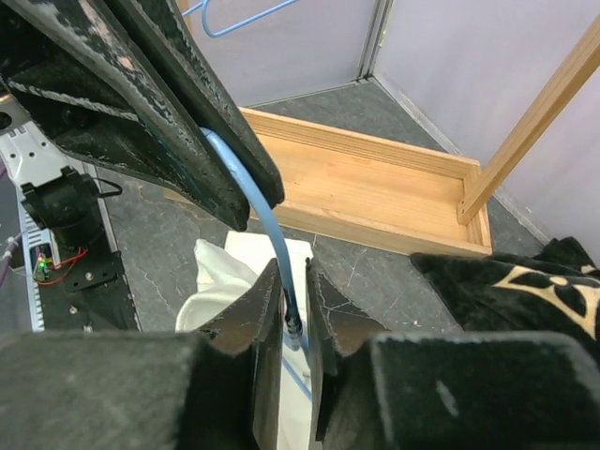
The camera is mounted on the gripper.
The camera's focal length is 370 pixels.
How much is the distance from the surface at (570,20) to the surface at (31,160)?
0.787 m

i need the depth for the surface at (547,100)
0.470 m

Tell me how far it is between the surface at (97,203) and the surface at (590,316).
0.765 m

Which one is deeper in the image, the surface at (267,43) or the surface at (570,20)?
the surface at (267,43)

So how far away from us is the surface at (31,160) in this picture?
0.436 m

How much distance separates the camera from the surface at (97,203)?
0.626 m

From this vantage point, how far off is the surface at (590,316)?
0.480 m

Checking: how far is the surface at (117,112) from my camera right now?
0.092 m

